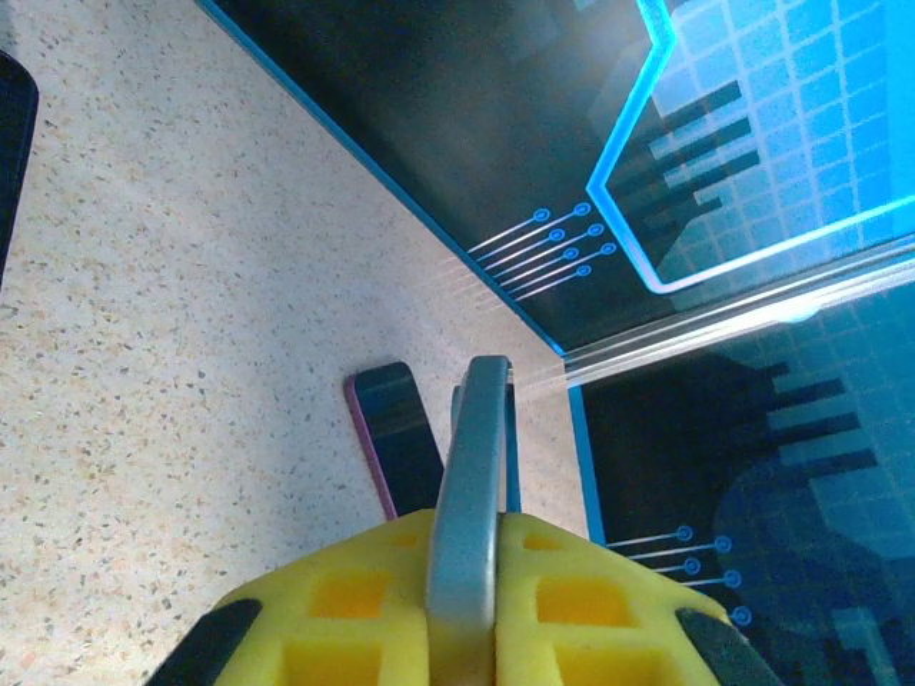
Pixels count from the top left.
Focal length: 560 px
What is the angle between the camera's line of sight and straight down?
about 63°

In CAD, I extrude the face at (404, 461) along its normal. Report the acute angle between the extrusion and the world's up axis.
about 2°

